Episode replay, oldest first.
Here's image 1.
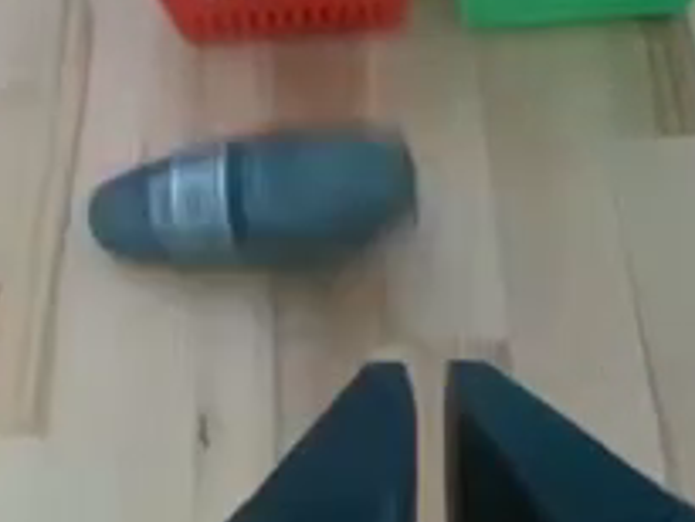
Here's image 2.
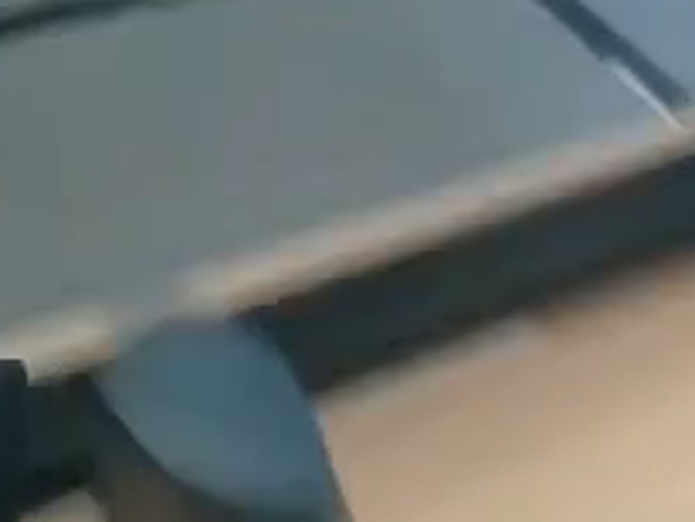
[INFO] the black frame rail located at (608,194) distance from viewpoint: 11 inches
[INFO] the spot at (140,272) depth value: 59 inches
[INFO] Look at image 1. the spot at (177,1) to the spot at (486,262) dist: 6 inches
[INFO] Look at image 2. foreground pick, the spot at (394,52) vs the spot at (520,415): the spot at (520,415)
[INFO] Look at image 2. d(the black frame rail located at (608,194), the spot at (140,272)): 50 inches
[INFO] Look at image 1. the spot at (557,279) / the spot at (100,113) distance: 7 inches
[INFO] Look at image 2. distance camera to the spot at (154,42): 74 inches
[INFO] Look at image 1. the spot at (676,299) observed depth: 15 inches
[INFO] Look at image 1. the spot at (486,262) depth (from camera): 15 inches
